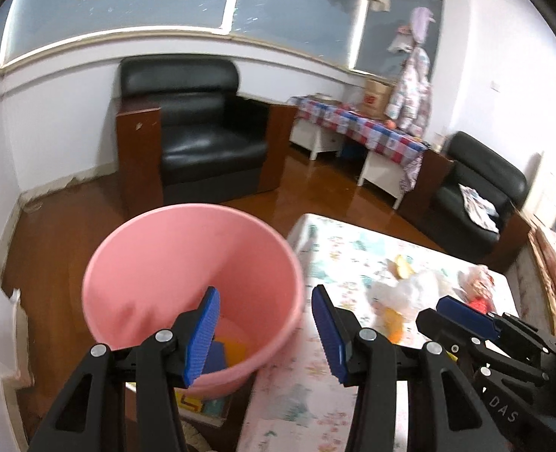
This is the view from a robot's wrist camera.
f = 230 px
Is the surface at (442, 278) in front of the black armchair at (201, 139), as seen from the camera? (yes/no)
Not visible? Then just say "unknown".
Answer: Yes
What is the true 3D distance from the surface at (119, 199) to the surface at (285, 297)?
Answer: Around 50.9 inches
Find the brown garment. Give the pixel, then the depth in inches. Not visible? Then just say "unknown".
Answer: unknown
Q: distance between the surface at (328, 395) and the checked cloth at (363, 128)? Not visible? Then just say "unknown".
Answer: Around 69.9 inches
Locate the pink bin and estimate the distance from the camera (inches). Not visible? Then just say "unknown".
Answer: (178, 264), 12.6 inches
